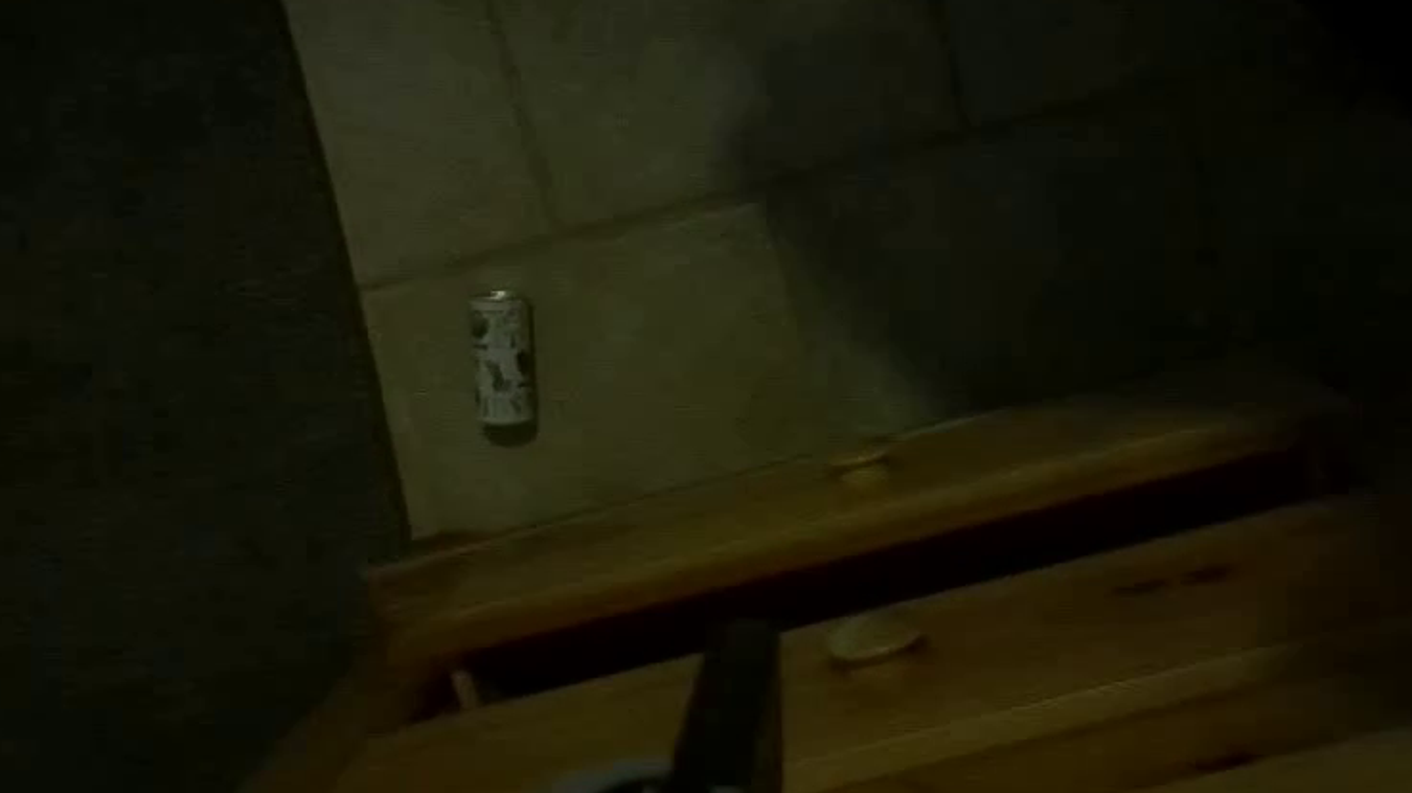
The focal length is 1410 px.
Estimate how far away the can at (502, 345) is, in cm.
105.1
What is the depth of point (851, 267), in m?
1.035
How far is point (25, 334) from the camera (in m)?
1.009
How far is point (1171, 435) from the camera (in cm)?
75.1
